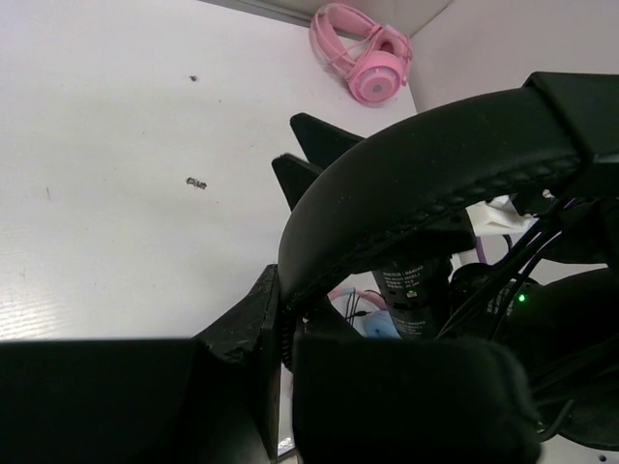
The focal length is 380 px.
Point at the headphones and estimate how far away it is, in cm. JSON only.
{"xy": [374, 74], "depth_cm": 69.5}
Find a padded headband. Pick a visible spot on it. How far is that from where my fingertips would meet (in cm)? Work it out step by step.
Where the fingertips would meet: at (294, 278), depth ≈ 14.9 cm
Padded headband: at (467, 152), depth ≈ 7.2 cm
Forward = object depth - fingertip depth = 7.2 - 14.9 = -7.7 cm
Right of the fingertips ≈ 3.6 cm
Down from the fingertips ≈ -3.2 cm
Straight-line distance = sqrt(forward^2 + right^2 + down^2) = sqrt((-7.7)^2 + 3.6^2 + (-3.2)^2) = 9.1 cm
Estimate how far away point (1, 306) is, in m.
0.38
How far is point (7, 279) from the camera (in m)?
0.39
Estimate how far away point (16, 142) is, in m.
0.42
